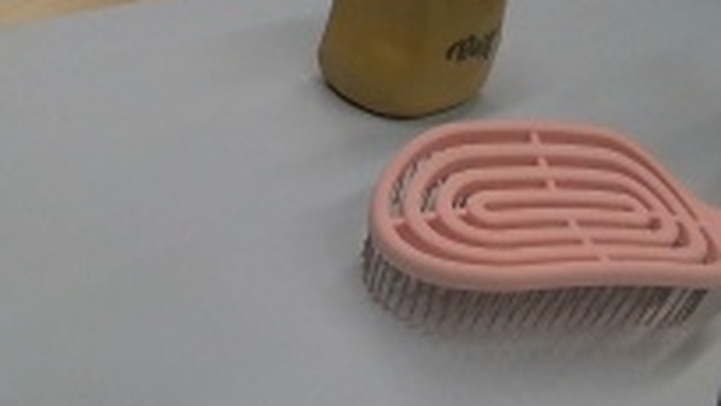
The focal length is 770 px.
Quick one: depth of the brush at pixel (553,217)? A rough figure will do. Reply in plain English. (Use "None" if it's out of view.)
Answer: Somewhere near 0.24 m.
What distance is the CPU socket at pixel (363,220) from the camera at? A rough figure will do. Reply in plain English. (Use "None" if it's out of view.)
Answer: None
